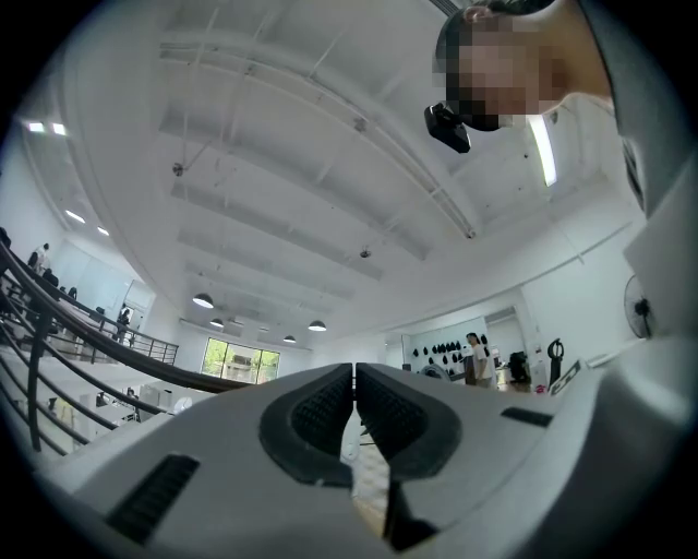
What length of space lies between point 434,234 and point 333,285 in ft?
10.334

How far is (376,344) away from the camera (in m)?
4.400

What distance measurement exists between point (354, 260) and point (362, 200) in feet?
5.569

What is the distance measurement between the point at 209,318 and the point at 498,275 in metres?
9.177

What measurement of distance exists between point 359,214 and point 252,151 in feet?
6.426

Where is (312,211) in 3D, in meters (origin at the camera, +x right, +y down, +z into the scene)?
(-0.694, -1.232, 2.822)

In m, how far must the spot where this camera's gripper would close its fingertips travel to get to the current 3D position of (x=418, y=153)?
2.317

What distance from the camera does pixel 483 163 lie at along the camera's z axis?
164.5cm

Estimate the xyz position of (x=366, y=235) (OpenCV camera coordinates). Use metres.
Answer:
(0.337, -0.899, 3.304)

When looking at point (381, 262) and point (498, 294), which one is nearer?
point (498, 294)

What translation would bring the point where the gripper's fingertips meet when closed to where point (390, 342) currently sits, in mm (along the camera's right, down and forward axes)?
(1455, 2248, 5532)

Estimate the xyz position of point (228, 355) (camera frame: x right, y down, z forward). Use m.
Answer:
(-4.815, 3.022, 5.260)

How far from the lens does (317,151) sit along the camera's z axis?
1889 millimetres

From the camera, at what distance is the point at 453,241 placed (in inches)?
123.28

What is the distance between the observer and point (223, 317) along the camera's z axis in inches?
220.02

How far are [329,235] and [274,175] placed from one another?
157.6cm

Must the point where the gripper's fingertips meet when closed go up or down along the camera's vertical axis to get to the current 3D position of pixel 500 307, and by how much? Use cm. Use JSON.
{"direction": "down", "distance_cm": 66.0}

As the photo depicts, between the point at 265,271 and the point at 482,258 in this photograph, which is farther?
the point at 265,271

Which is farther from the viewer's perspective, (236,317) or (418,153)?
(236,317)

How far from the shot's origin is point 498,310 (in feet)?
11.341

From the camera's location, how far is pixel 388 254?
3798mm

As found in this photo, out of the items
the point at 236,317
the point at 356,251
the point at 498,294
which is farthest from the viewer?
the point at 236,317

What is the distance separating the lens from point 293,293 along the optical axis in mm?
5113

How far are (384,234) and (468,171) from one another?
1.744m

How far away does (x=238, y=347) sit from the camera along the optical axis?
548.9cm

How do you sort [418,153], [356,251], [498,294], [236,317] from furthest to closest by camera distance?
[236,317]
[356,251]
[498,294]
[418,153]

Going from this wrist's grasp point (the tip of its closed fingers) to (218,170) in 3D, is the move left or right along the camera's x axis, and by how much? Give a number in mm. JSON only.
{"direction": "left", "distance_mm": 2178}
